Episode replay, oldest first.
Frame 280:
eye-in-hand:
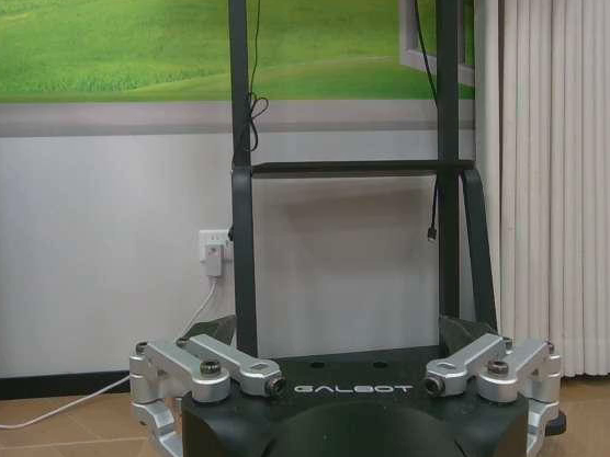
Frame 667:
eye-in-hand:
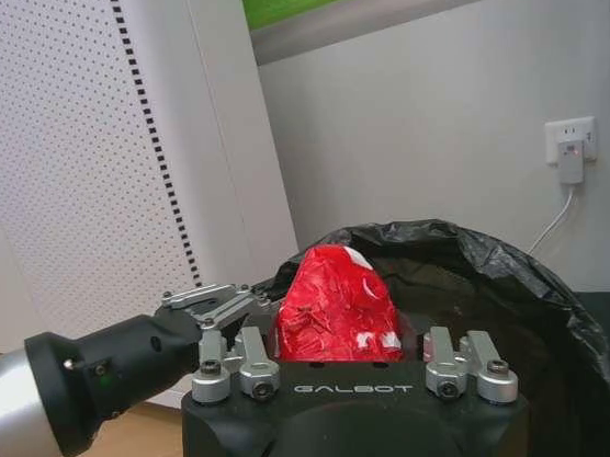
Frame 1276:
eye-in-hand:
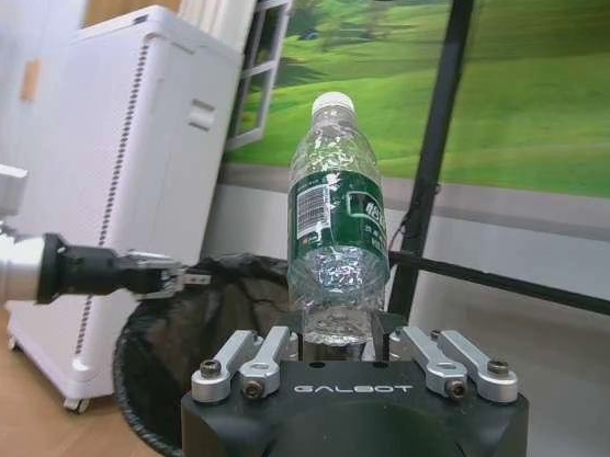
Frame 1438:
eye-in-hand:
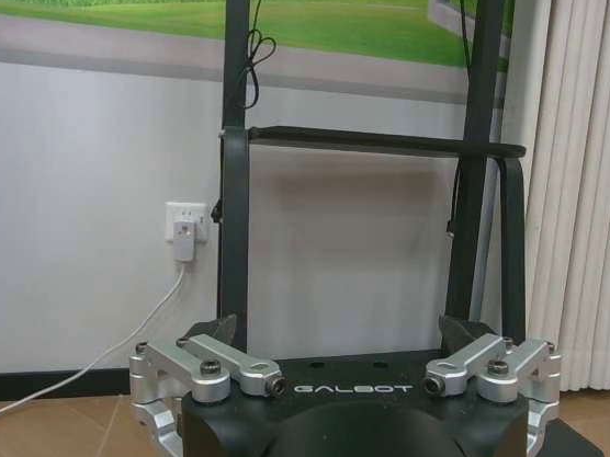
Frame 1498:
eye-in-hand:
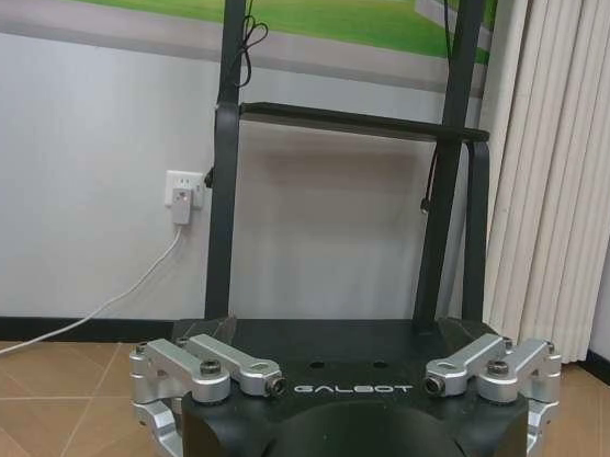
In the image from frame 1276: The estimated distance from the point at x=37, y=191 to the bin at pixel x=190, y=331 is 138.4 cm.
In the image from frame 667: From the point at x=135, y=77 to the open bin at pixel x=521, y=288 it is 57.3 cm.
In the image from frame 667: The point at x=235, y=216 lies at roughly 74.7 cm from the camera.
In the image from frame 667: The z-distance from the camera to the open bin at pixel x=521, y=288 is 27.0 cm.
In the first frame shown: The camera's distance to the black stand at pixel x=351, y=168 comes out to 87.1 cm.
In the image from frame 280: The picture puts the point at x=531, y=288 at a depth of 107.3 cm.
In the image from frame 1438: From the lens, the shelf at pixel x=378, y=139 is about 67.0 cm away.
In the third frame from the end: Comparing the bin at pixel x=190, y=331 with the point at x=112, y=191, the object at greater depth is the point at x=112, y=191.
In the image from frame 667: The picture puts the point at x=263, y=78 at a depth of 110.1 cm.
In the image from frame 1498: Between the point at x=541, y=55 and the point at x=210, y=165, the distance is 79.8 cm.
